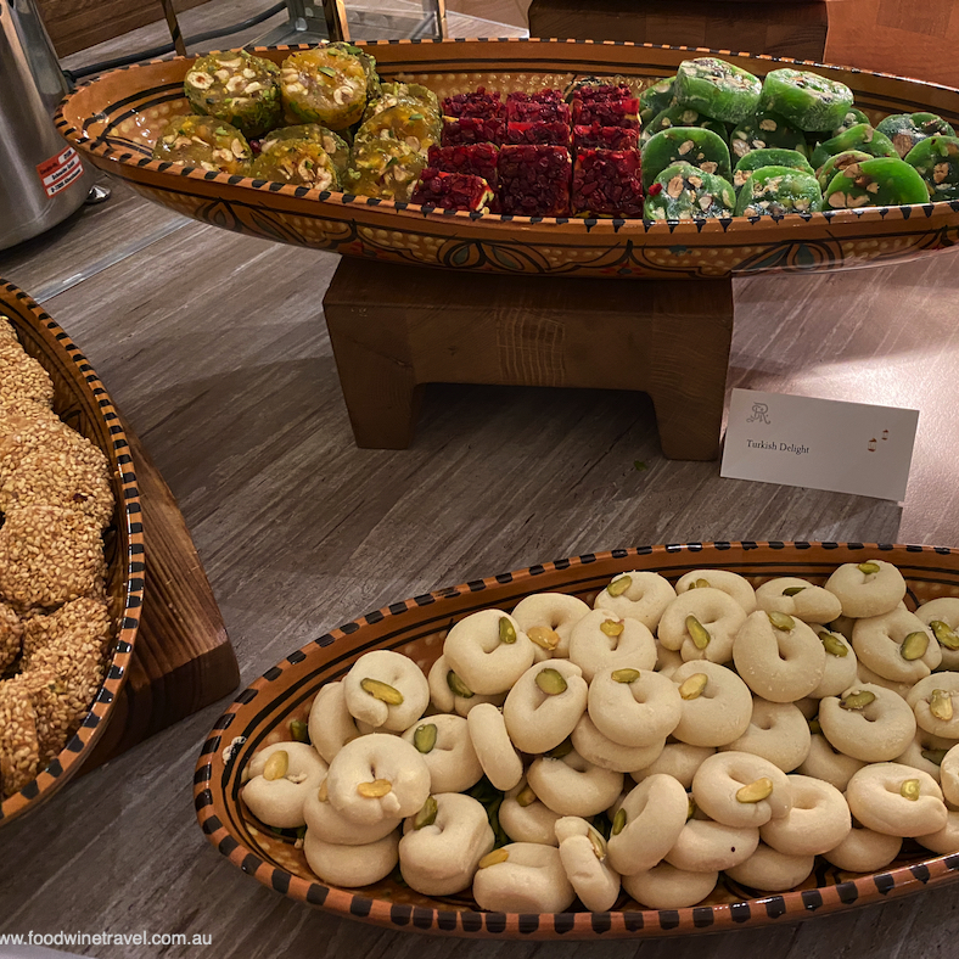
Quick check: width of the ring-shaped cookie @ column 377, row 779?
~39mm
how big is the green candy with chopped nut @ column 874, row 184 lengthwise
~53mm
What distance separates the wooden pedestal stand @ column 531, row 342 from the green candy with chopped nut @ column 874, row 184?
~205mm
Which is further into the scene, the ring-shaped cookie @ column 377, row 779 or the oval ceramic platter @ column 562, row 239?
the oval ceramic platter
